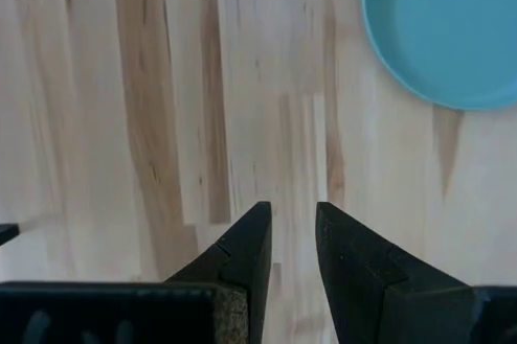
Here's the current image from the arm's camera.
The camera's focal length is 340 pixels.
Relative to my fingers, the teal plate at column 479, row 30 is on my right.
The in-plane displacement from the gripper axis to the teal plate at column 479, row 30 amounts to 171 mm to the right and 60 mm up.
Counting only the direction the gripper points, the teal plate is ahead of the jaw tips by 211 mm.
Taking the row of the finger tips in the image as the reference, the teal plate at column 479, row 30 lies above it.
